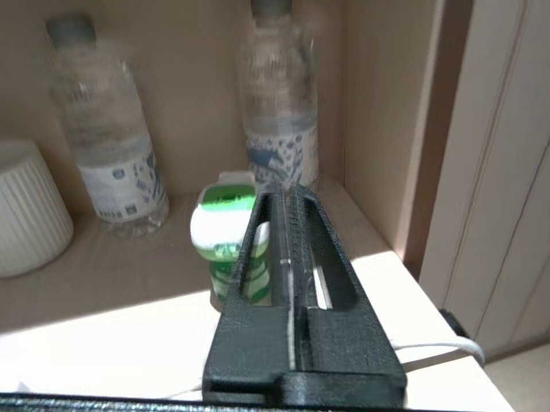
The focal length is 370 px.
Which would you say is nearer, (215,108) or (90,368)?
(90,368)

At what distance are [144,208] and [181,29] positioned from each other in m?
0.16

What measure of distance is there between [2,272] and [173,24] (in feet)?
0.85

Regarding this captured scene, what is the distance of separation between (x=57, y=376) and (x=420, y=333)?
24.2 centimetres

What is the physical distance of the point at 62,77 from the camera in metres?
0.26

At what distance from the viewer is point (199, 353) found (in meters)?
0.24

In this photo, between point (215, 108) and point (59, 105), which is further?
point (215, 108)

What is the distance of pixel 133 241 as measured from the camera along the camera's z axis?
339 millimetres

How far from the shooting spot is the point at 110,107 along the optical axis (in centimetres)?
26.6

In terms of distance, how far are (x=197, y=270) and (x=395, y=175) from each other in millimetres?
175

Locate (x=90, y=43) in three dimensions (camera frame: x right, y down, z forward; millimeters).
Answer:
(-130, -115, 251)

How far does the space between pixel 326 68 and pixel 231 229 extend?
7.56 inches

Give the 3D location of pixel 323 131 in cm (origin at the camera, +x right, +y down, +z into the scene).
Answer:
(4.7, -7.3, 36.3)

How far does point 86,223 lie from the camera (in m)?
0.36

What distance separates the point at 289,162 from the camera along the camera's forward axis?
32.9cm

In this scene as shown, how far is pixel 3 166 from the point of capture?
1.072 feet

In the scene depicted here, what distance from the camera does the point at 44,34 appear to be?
293mm

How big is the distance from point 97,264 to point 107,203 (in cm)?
5.7

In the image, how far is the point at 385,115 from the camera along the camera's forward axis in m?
0.28

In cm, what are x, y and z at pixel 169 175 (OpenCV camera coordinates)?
(-10.9, -3.2, 37.6)
